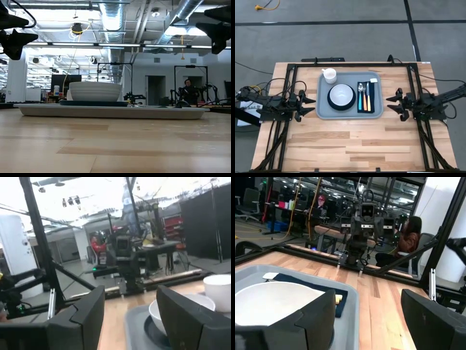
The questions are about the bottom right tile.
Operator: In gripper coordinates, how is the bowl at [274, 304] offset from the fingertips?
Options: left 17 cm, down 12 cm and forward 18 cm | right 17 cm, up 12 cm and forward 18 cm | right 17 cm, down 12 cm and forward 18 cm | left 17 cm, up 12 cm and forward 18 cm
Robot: left 17 cm, down 12 cm and forward 18 cm
